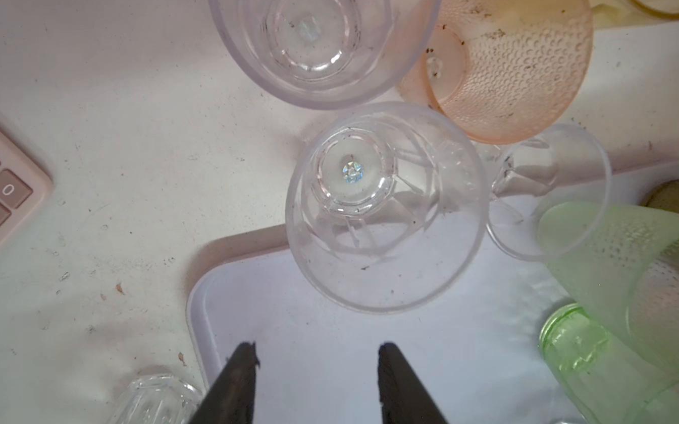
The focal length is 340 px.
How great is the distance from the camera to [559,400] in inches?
11.91

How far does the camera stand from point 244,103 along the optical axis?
199 millimetres

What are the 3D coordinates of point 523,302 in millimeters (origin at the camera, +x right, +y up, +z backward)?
(135, -61, -271)

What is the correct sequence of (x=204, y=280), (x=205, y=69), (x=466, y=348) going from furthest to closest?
(x=466, y=348)
(x=204, y=280)
(x=205, y=69)

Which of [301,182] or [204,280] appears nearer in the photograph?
[301,182]

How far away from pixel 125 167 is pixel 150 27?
0.264 feet

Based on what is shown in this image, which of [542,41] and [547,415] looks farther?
[547,415]

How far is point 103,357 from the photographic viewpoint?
23.4 cm

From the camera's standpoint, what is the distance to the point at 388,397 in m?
0.091

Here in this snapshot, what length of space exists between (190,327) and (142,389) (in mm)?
56

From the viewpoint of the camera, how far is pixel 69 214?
20.3 cm

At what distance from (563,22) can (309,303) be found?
0.205 metres

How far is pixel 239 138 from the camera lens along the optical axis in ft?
0.672

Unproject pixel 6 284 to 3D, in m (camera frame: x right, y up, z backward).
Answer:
(-0.217, -0.043, -0.210)

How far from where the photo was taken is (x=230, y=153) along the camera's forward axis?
206mm

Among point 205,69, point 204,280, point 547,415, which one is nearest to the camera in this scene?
point 205,69

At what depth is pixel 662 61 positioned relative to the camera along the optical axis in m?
0.233

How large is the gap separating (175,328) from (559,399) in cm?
30.4

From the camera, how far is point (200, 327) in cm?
23.1

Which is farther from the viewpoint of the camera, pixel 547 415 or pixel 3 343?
pixel 547 415

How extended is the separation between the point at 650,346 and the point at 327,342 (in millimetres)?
185

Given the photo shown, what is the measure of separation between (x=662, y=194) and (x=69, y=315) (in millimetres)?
410

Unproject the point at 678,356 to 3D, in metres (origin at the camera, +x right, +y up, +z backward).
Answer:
(0.181, -0.071, -0.204)
